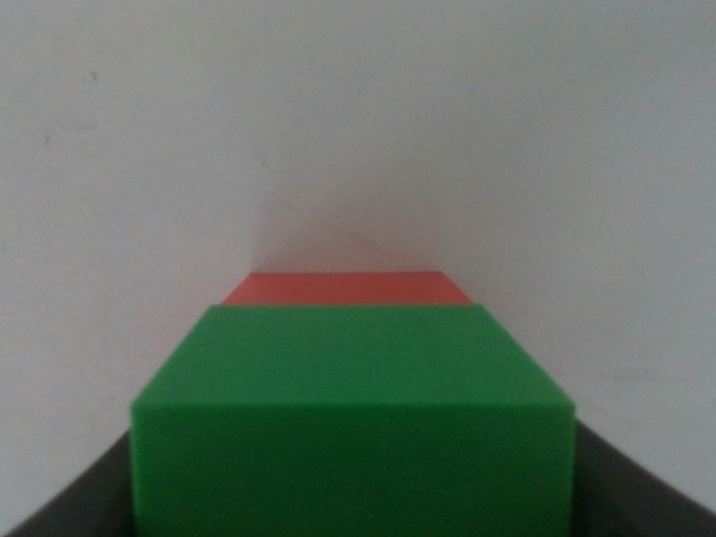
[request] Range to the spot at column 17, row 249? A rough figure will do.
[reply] 18 centimeters.
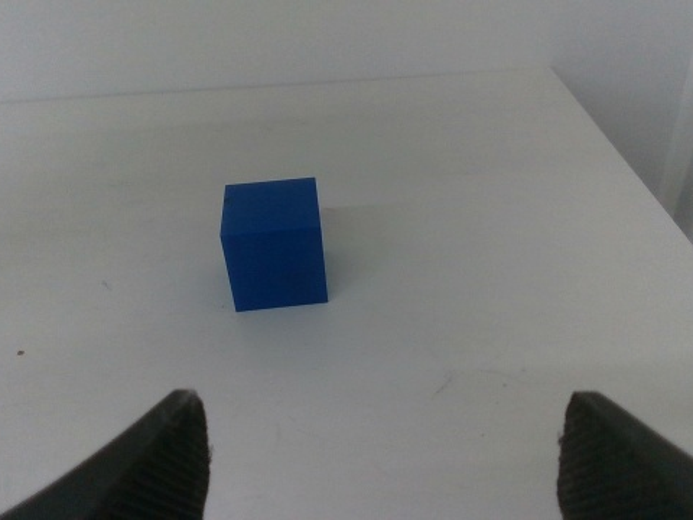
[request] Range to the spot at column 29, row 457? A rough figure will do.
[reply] 28 centimeters.
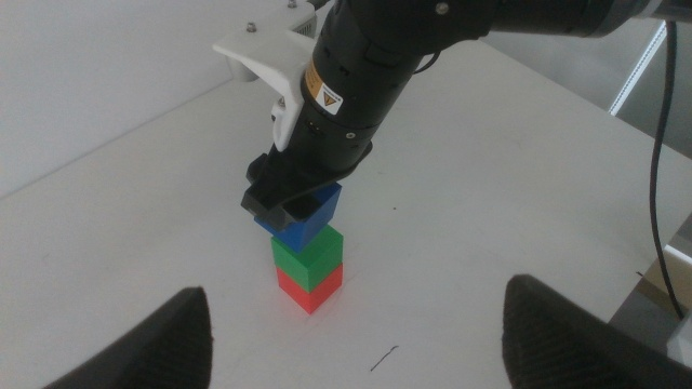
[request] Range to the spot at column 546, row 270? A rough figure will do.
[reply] 57 centimeters.
